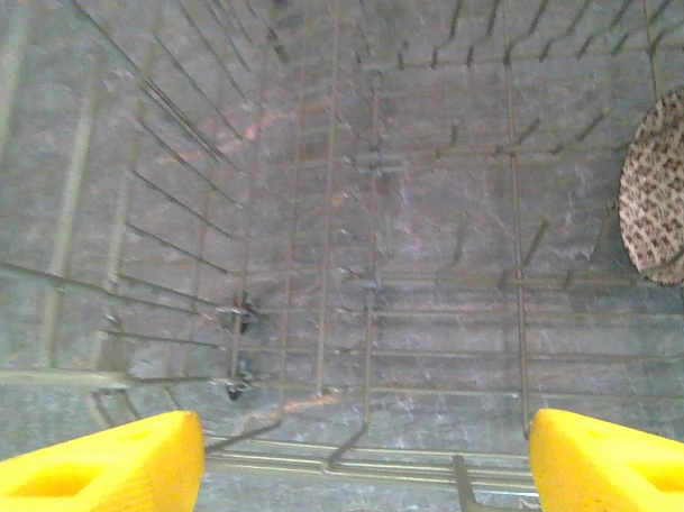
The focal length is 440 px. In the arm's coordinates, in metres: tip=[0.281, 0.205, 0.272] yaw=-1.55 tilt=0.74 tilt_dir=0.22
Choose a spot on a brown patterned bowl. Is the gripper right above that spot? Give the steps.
Brown patterned bowl: pixel (674, 191)
Spot straight below the gripper: (425, 400)
Offset right in the image ≈ 0.180 m
Offset up in the image ≈ 0.140 m
Image right, in the arm's axes = (cos(yaw), sin(yaw)) = (cos(-1.55), sin(-1.55)) = (0.021, -1.000)
Image up, in the arm's axes = (-sin(yaw), cos(yaw)) = (1.000, 0.021)
Move = offset right · image right + offset up · image up = 0.180 · (0.021, -1.000) + 0.140 · (1.000, 0.021) = (0.144, -0.177) m
Target = tip + move = (0.281, 0.205) + (0.144, -0.177) = (0.425, 0.028) m
Distance to move = √(0.144² + (-0.177)²) = 0.228 m
Lined up (within 0.02 m)? 0.228 ≥ 0.02, so no
